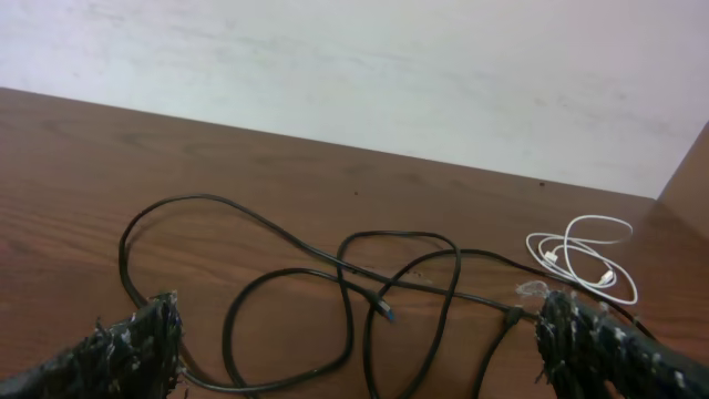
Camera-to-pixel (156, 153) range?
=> 0.485 m
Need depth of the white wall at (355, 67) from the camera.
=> 0.544 m
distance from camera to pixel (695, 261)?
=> 0.477 m
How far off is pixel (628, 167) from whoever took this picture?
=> 0.602 m
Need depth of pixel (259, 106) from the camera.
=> 0.582 m
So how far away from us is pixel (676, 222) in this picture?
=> 0.568 m
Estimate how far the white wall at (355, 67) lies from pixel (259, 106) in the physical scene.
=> 0.167 m
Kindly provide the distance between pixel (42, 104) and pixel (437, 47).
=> 0.614 m
